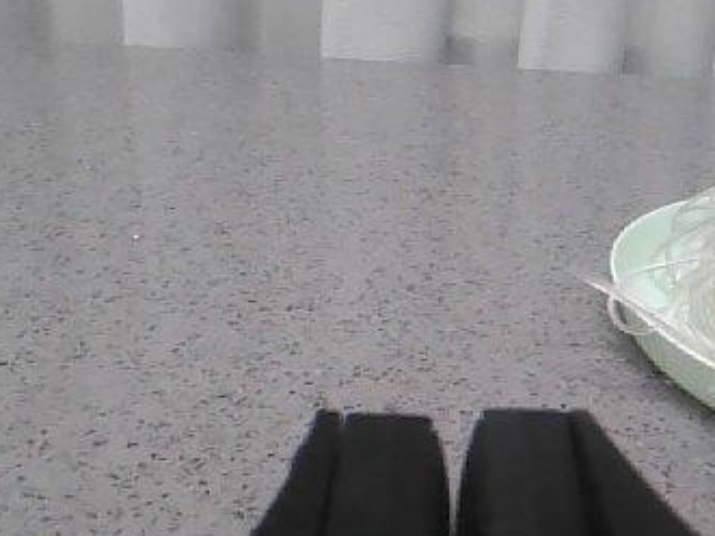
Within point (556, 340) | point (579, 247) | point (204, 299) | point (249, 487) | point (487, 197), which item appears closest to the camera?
point (249, 487)

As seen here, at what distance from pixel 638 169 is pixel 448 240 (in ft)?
0.449

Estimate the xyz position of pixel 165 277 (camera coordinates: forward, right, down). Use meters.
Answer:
(0.383, -0.067, 0.003)

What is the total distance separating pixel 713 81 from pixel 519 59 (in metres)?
0.128

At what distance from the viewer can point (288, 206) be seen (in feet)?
1.473

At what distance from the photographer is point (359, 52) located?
2.305 feet

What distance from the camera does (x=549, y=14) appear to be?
674 mm

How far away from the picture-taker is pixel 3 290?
1.221 ft

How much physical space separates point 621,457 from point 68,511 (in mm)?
189

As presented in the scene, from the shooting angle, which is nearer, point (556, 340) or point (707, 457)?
point (707, 457)

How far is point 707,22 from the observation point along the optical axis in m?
0.683

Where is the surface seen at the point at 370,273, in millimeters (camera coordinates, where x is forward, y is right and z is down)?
(389, 5, 2)

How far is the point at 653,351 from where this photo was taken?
1.045ft

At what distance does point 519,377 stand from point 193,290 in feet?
0.398

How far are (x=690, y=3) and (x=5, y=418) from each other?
0.545 m

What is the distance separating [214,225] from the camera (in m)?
0.428

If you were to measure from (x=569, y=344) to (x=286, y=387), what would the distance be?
9.3 centimetres

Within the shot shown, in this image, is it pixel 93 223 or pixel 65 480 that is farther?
pixel 93 223

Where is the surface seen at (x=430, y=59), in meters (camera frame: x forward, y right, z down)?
(0.708, 0.049, -0.140)

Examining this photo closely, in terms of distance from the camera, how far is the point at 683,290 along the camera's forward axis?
0.320 metres

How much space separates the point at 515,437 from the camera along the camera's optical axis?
0.111 meters

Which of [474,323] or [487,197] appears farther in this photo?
[487,197]

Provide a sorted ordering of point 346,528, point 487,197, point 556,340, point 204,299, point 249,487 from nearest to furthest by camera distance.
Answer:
point 346,528 < point 249,487 < point 556,340 < point 204,299 < point 487,197
